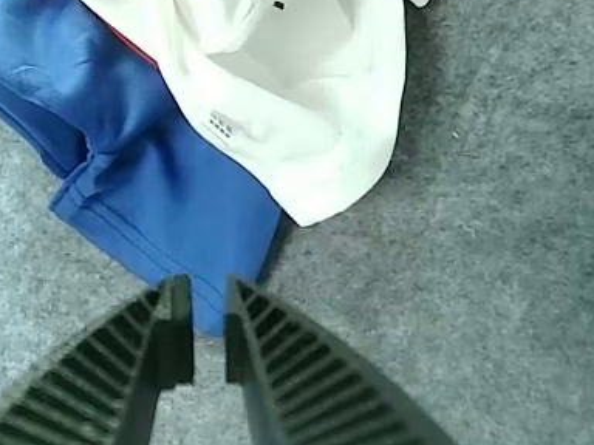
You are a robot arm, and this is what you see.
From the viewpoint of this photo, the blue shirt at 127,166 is 29.9 centimeters away.
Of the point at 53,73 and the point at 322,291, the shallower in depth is the point at 53,73.
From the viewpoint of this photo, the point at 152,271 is 29.6 centimeters away.
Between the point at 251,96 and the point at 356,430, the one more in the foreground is the point at 356,430.
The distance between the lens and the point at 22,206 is 31.7 centimeters.
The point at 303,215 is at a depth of 24.5 centimeters.
